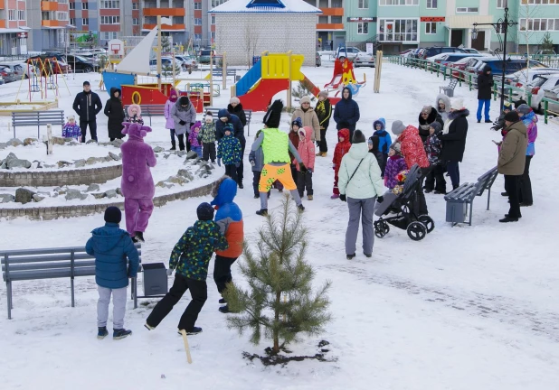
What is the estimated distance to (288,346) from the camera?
23.7ft

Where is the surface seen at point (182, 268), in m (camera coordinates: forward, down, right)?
(7.21, 0.62, -0.82)

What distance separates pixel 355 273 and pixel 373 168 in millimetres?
1267

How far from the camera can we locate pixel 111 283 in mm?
7246

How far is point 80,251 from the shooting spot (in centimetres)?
805

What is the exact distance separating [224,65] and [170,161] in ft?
41.2

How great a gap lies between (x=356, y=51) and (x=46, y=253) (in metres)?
50.8

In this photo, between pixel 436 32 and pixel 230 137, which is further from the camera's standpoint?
pixel 436 32

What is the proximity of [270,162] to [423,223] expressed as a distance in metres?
2.28

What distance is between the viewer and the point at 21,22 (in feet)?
253

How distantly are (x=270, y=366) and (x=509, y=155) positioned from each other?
6.08 meters

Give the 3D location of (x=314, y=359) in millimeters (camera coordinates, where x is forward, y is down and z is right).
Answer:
(6969, 1353, 285)

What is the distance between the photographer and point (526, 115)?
12.8 m

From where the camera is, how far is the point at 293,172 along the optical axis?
1332cm

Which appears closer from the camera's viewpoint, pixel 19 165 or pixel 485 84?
pixel 19 165

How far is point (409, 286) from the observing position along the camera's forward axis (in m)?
9.15

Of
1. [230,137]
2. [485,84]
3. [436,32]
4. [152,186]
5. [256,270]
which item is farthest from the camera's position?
[436,32]

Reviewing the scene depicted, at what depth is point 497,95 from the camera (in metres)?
26.0

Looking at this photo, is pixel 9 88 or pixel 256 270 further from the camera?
pixel 9 88

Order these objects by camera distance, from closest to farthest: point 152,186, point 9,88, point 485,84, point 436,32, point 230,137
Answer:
point 152,186, point 230,137, point 485,84, point 9,88, point 436,32

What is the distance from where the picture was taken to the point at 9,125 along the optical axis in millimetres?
21250

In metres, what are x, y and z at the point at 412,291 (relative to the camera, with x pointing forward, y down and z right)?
(8.98, 1.02, 1.40)

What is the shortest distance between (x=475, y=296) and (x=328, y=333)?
2.10 metres
